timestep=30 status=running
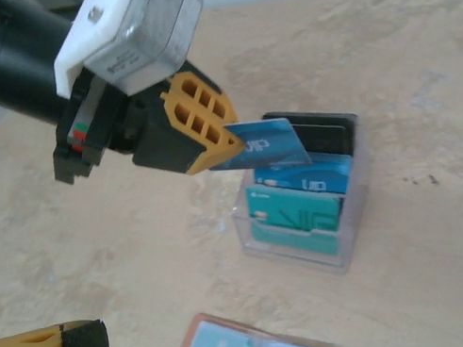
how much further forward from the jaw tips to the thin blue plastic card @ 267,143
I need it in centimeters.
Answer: 16.9 cm
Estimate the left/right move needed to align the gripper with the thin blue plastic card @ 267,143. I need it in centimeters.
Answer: left 1.4 cm
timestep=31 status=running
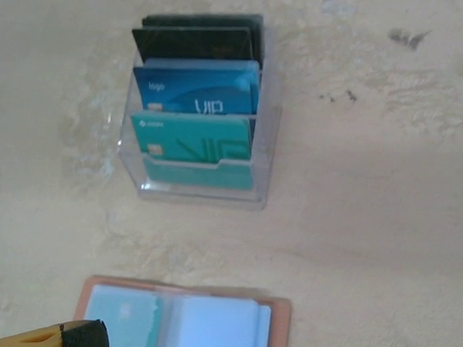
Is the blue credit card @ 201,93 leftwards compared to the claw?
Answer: yep
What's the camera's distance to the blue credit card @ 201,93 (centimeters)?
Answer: 26.7 cm
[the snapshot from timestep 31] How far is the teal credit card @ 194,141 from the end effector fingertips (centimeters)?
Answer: 20.4 cm
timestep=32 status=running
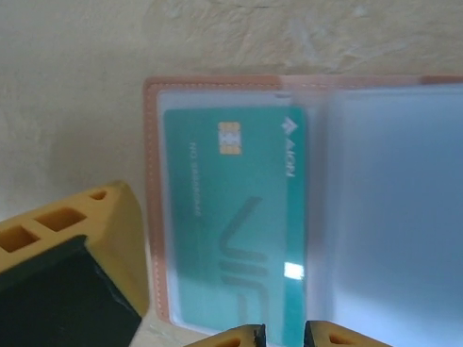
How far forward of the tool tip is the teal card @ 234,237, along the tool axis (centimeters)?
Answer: 4.7 cm
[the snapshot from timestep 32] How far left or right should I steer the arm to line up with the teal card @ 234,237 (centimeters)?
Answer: left 1.9 cm
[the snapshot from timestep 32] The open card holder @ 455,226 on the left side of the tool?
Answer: nope
